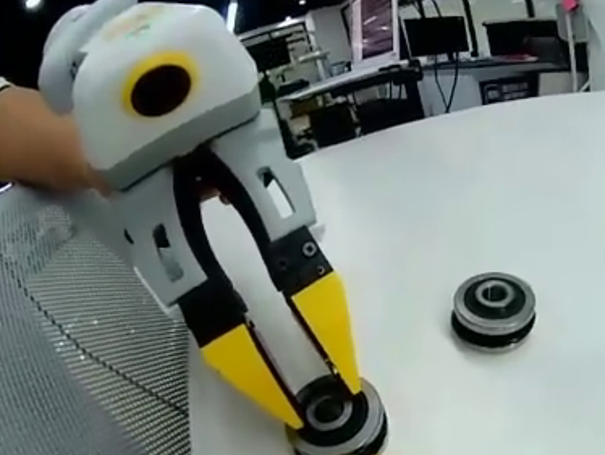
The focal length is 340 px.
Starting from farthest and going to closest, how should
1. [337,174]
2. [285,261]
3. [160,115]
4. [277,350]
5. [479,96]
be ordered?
[479,96], [337,174], [277,350], [285,261], [160,115]

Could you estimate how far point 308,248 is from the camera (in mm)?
133

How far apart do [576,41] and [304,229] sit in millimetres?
2650

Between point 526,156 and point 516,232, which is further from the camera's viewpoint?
point 526,156

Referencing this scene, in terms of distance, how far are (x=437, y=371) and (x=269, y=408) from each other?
0.079 metres

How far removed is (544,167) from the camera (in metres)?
0.292

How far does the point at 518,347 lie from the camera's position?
0.130m

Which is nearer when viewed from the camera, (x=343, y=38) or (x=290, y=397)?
(x=290, y=397)

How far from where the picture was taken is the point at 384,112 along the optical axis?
97.86 inches

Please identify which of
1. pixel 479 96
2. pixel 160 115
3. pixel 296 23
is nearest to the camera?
pixel 160 115

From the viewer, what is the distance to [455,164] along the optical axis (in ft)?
1.181

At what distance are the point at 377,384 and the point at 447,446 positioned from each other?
0.154ft

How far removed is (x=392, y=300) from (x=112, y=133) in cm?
16.8

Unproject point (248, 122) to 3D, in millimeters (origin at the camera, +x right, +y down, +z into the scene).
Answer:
(-23, -43, 135)

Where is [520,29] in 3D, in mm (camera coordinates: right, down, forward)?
(1803, -1933, 2271)

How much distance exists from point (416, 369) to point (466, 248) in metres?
0.106

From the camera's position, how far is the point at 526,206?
0.236m

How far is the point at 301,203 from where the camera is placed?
0.453 ft

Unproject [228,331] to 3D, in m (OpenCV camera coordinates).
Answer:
(-0.029, 0.038, 0.123)

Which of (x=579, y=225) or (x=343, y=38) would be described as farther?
(x=343, y=38)

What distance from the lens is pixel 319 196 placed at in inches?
15.36

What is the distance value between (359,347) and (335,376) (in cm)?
4.4

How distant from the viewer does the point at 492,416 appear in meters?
0.106
